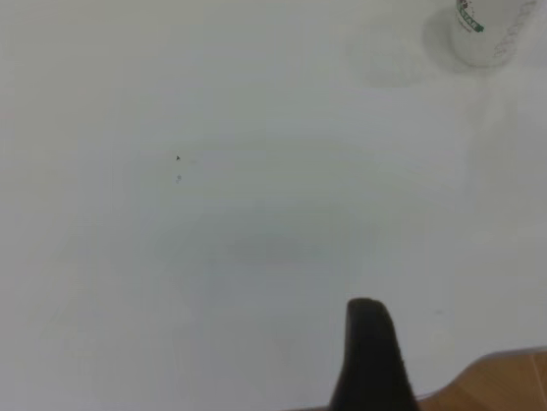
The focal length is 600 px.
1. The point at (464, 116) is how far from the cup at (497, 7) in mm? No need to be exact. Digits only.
101
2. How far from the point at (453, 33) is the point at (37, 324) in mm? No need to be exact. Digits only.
454
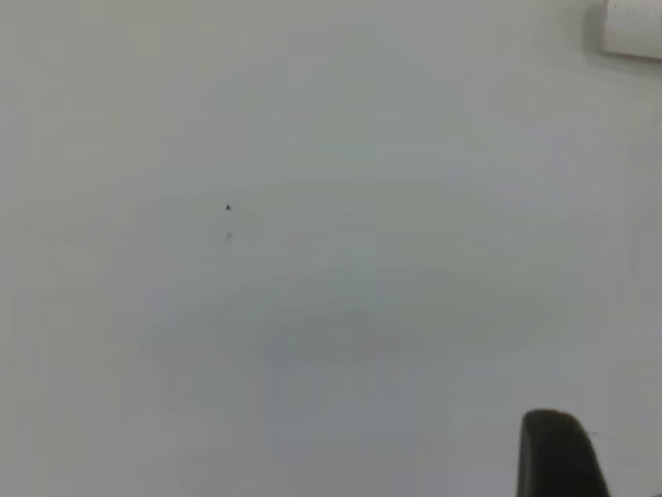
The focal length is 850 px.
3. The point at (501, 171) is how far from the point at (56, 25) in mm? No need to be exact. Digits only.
339
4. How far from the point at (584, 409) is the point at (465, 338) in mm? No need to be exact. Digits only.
80
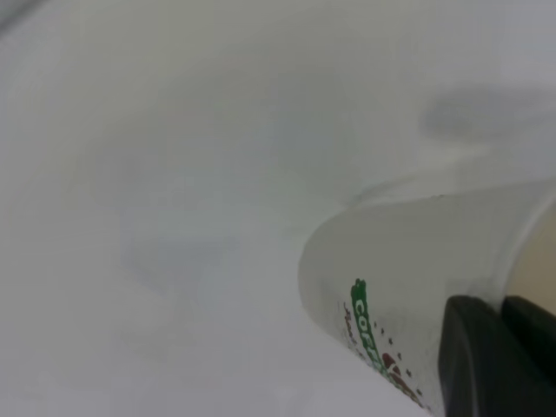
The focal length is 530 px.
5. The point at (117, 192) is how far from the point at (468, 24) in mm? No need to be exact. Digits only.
268
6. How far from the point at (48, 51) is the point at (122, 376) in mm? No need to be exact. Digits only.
257
